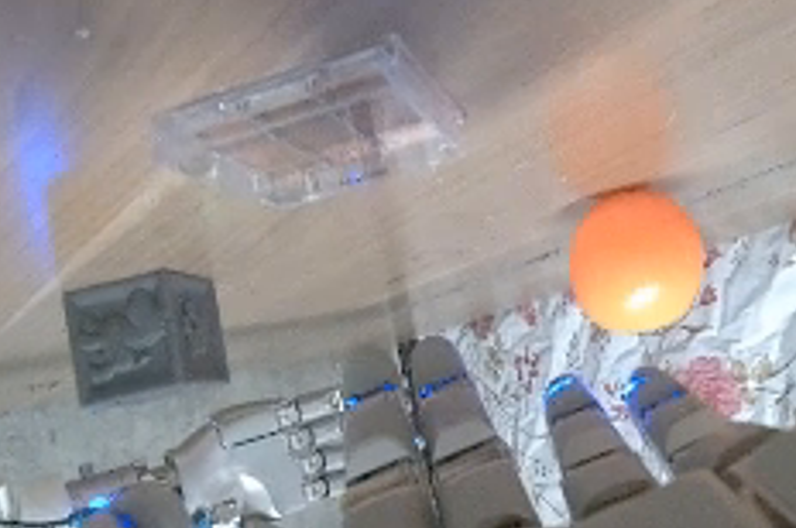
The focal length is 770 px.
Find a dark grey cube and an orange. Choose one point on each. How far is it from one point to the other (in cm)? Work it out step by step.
Dark grey cube: at (145, 341), depth ≈ 37.4 cm
Orange: at (636, 248), depth ≈ 40.4 cm
Gap in the image plane ≈ 24.9 cm
Depth gap = 40.4 - 37.4 = 3.0 cm
Total distance = √(gap in the image plane² + depth gap²) = √(24.9² + 3.0²) = 25.1 cm
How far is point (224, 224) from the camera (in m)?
0.320
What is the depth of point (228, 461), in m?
0.580
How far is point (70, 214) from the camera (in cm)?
26.6
